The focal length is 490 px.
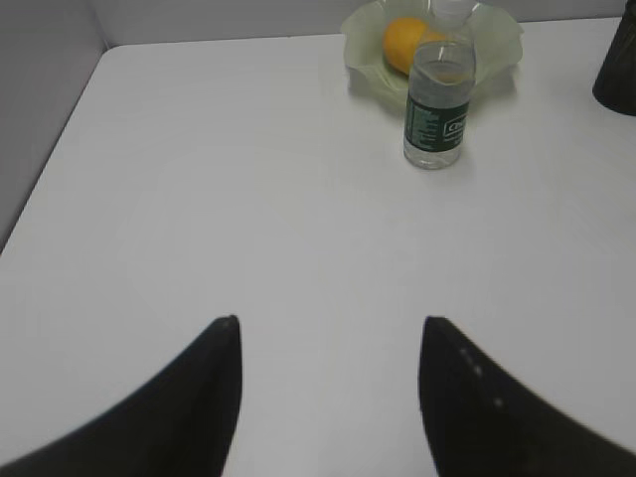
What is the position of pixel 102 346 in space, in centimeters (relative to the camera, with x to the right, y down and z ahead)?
(-16.9, 9.8, 38.8)

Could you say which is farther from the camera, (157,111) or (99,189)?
(157,111)

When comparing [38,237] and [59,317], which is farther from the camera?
[38,237]

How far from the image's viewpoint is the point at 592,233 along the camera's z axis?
0.437m

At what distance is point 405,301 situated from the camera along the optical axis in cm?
40.0

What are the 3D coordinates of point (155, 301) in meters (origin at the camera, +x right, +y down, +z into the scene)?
(-0.137, 0.067, 0.413)

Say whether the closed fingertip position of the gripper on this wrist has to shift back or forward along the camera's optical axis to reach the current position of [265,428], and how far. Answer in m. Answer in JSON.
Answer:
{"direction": "forward", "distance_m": 0.218}

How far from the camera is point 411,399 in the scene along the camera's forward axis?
0.346m

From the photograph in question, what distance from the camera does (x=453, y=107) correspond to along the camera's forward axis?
44.6 cm

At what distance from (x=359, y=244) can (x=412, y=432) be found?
0.166m

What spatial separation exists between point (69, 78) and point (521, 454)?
66.1 centimetres

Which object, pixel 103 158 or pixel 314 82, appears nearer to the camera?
pixel 103 158

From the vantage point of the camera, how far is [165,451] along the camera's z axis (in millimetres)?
69

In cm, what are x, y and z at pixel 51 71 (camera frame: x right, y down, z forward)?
(-30.3, -17.1, 56.0)

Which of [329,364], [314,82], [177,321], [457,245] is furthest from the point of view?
[314,82]

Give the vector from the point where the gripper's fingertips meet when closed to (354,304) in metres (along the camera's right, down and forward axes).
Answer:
(0.027, 0.036, 0.280)

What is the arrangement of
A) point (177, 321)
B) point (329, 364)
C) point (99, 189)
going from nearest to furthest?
point (329, 364) → point (177, 321) → point (99, 189)

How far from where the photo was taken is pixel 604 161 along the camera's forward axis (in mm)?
496

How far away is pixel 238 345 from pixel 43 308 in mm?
370

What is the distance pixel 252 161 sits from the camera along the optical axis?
0.525 meters

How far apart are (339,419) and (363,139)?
0.306m

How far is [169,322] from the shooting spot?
0.399 meters

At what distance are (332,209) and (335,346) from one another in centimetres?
14.5

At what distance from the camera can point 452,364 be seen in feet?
0.307

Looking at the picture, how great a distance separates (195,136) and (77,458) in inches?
20.59

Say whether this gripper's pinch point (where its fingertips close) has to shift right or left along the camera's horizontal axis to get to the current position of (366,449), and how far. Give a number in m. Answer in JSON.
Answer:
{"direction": "right", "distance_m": 0.030}

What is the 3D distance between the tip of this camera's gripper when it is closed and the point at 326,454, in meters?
0.238
